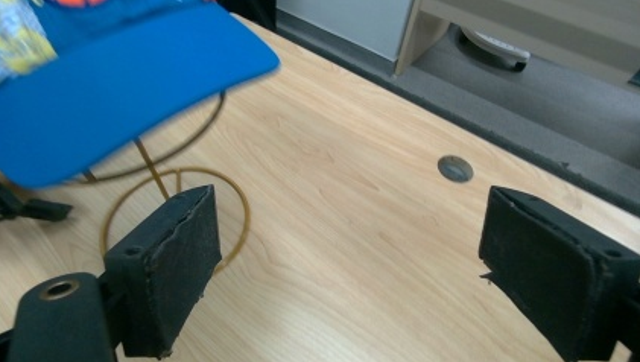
Prompt: Less than 1 inch between the lens and the spot at <139, 333>? Return a boolean.
Response: False

Prompt: Less than 20 inches between the lens and the spot at <452, 346>? Return a boolean.
Response: True

Prompt: Less than 10 inches between the lens and the spot at <20, 25>? Return a boolean.
Response: True

Prompt: Less than 6 inches between the lens and the spot at <532, 266>? Return a boolean.
Response: True

Prompt: Less than 100 inches between the lens and the spot at <505, 29>? Return a boolean.
Response: True

Prompt: Less than 20 inches between the lens and the spot at <353, 206>? Return a boolean.
Response: True

Prompt: what is distance of the spot at <595, 198> to the camera
Response: About 17 inches.

